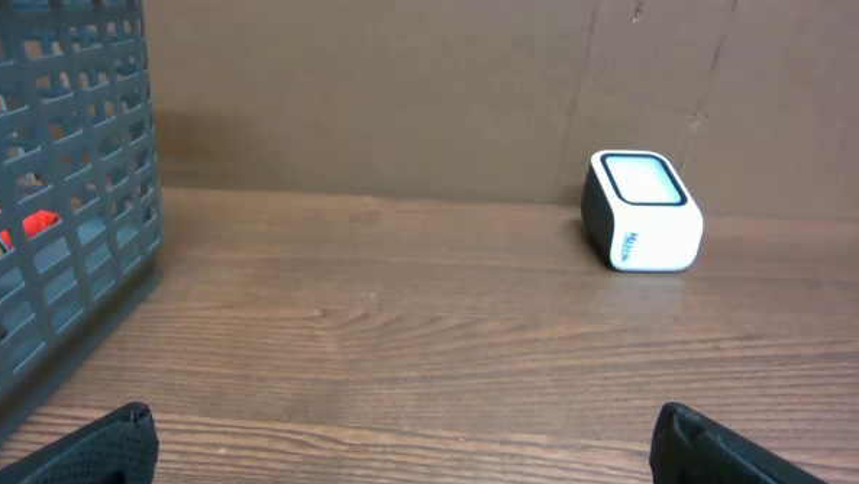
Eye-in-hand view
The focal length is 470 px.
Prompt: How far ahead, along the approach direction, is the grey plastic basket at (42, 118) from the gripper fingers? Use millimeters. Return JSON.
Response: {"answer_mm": 198}

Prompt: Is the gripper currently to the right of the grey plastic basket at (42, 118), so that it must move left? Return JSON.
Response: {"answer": true}

